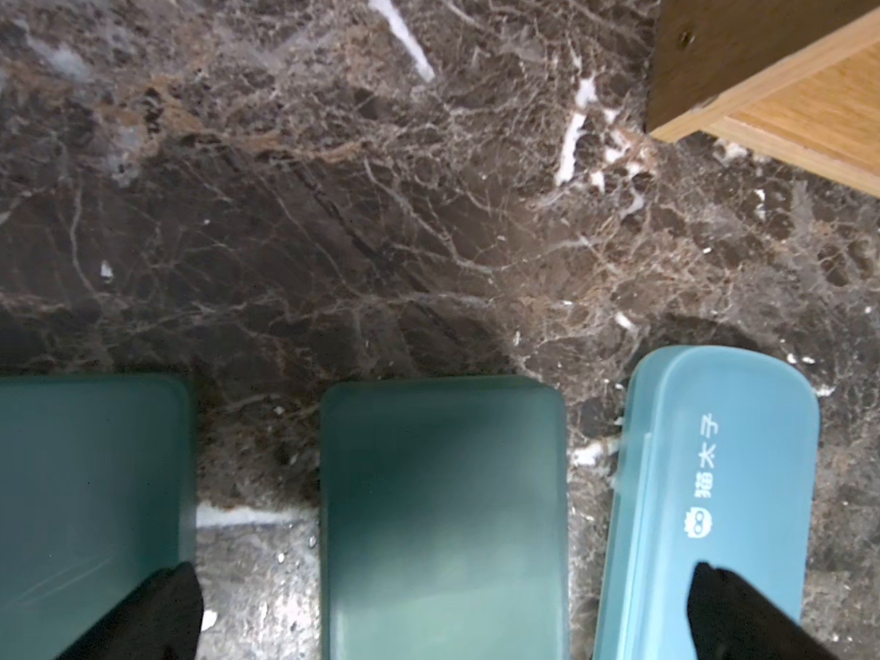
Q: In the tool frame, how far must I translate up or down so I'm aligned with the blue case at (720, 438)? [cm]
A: 2.0 down
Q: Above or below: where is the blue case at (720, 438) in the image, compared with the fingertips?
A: above
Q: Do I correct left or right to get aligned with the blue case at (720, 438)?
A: right
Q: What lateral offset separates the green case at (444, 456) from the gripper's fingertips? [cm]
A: 0.3 to the left
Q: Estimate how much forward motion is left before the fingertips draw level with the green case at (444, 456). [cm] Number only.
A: 3.7
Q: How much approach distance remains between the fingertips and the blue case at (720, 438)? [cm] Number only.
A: 6.7
